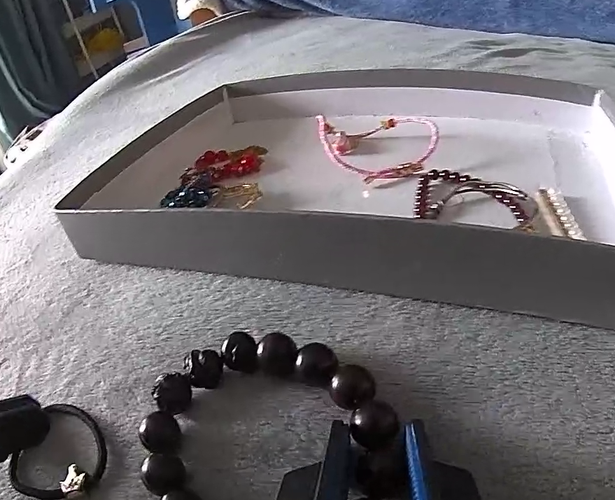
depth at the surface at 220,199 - 23.5 cm
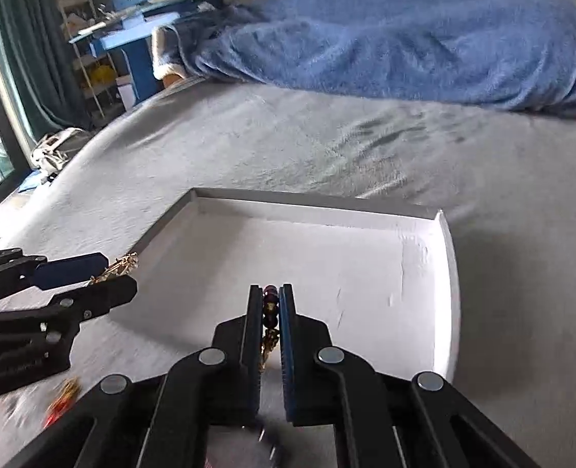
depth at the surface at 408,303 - 25.4 cm
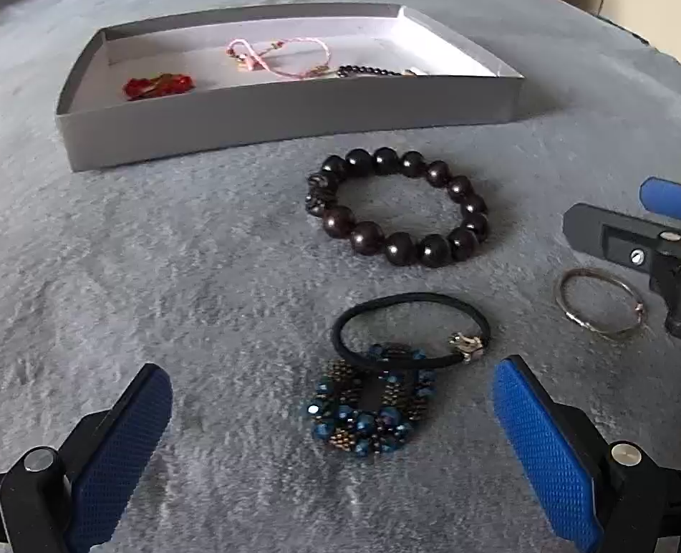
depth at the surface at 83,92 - 23.5 cm
